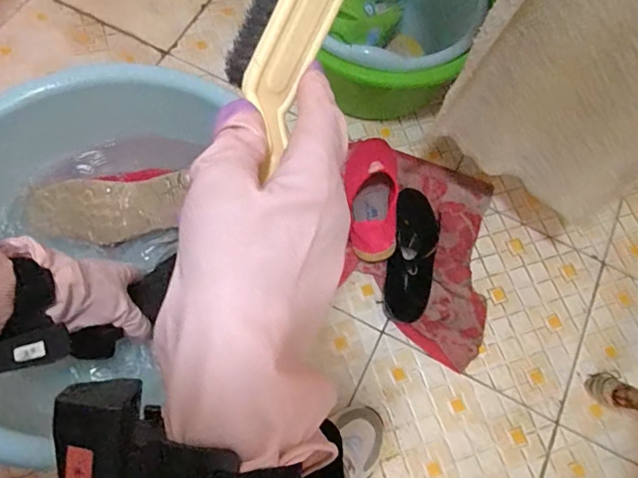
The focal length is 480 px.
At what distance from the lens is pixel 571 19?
1.426ft

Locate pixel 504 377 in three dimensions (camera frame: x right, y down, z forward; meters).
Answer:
(0.282, 0.211, 0.725)

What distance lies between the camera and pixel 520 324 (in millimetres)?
757

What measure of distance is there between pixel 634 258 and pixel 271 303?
833 millimetres

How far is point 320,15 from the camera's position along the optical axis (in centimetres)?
24.7

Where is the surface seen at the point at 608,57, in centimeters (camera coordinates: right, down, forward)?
(28.0, -17.6, 46.0)

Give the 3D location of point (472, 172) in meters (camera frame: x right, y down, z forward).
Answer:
(0.272, -0.117, 0.842)

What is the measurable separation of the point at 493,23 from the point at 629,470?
2.108ft

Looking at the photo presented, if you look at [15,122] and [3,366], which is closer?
[3,366]

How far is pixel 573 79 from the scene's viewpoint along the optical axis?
0.505 meters

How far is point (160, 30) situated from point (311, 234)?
2.964ft

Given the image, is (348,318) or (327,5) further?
(348,318)

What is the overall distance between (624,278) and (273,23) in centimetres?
79.1

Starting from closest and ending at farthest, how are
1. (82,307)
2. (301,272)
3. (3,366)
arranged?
(301,272) < (3,366) < (82,307)

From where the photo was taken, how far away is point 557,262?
0.798 metres

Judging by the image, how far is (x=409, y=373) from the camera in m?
0.718

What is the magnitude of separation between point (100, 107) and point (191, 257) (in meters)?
0.495

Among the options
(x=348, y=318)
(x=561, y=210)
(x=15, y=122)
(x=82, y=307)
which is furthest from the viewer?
(x=348, y=318)

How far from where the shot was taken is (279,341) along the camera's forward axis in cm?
17.3

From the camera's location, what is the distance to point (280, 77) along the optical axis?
0.813 feet

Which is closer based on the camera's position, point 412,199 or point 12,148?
point 12,148

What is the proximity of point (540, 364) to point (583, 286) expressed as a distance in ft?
0.517

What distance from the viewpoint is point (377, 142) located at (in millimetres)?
832
